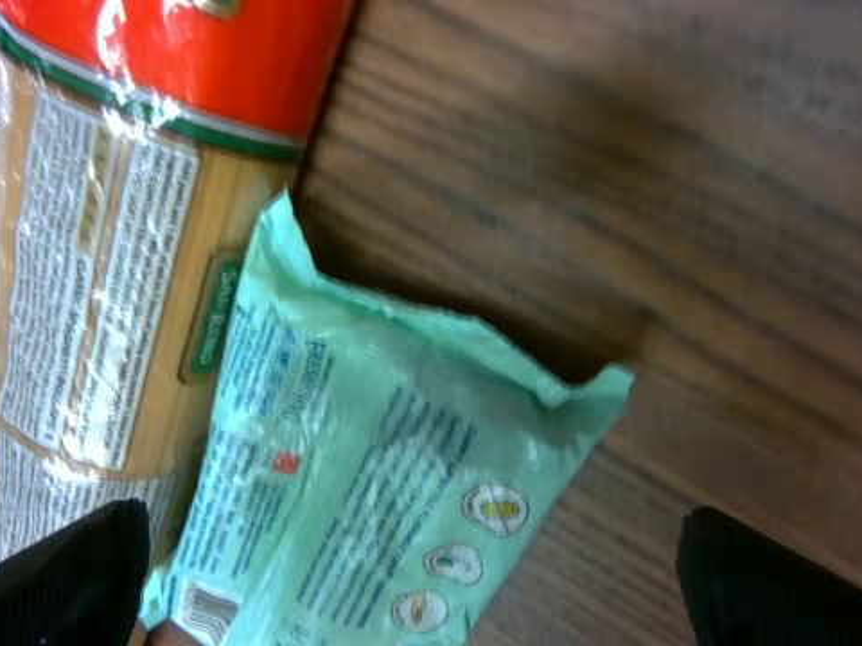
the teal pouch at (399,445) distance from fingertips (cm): 1.9
